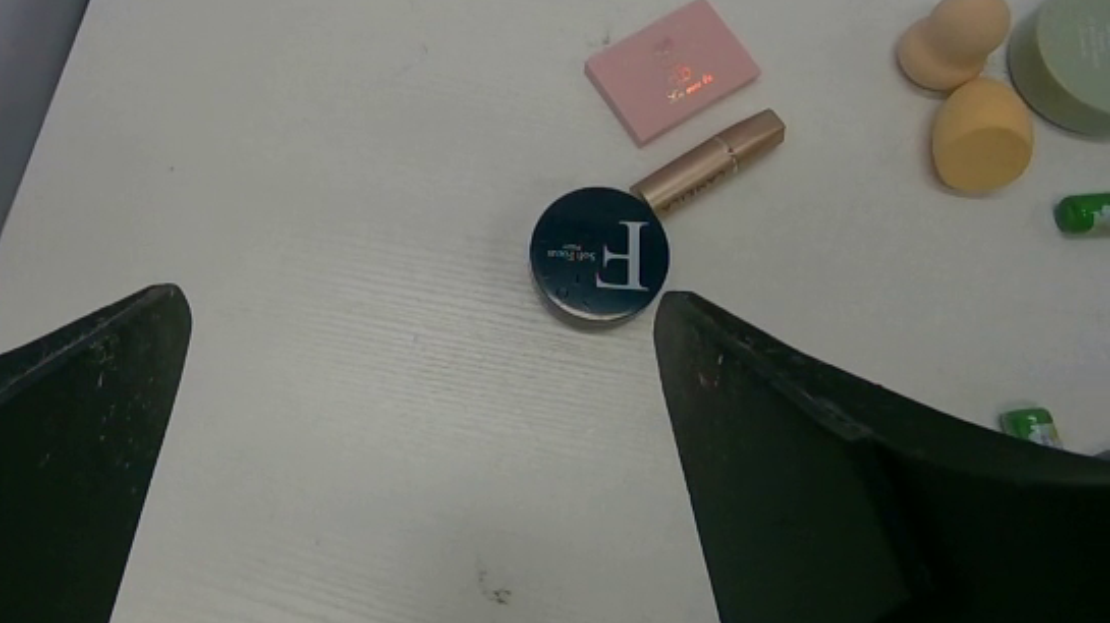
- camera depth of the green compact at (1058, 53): 37.2 cm
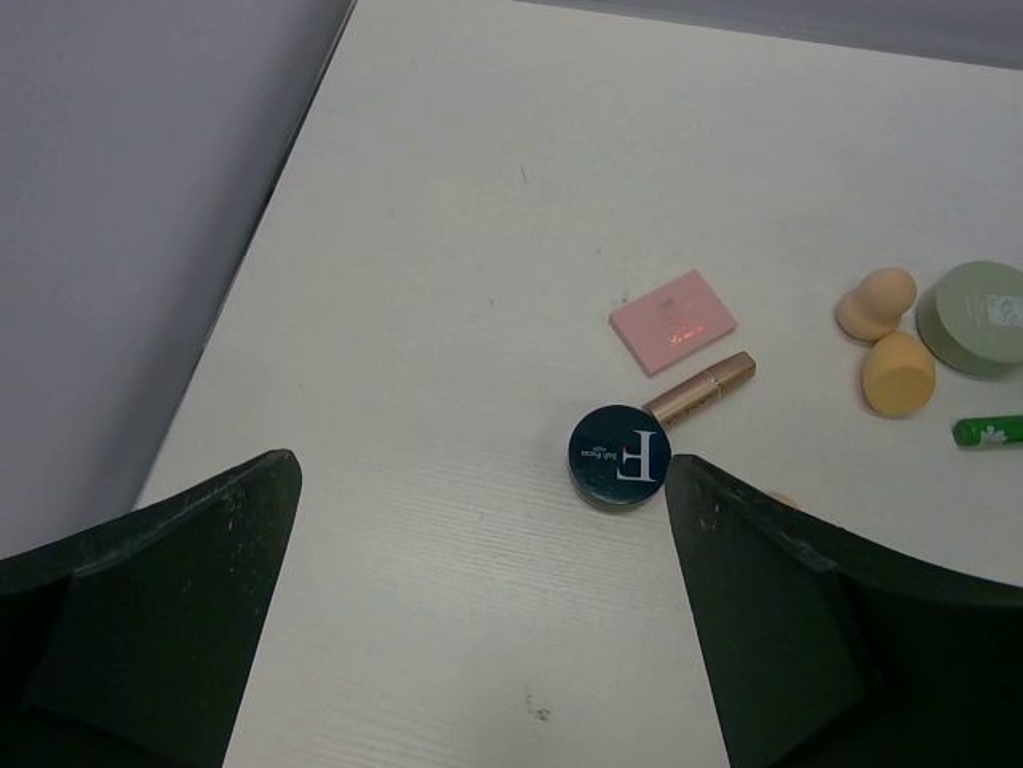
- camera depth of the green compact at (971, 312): 40.3 cm
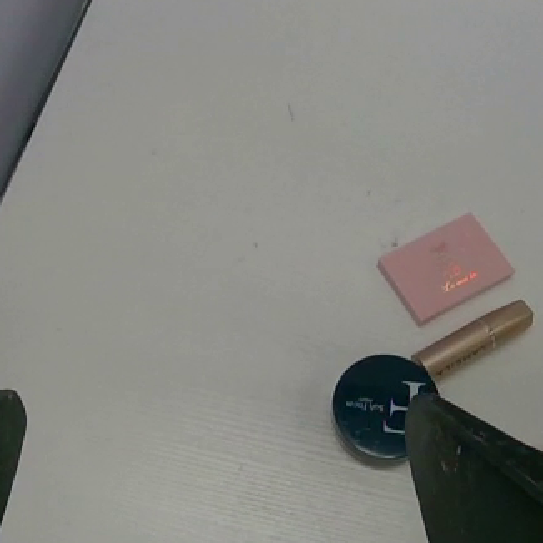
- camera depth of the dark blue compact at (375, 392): 38.3 cm
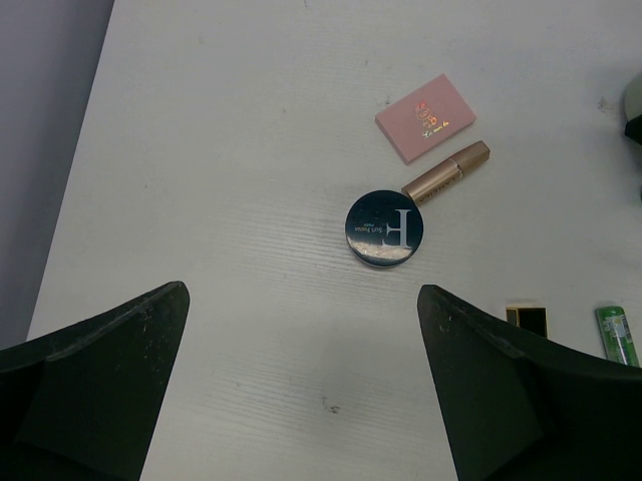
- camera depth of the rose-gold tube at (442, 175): 32.8 cm
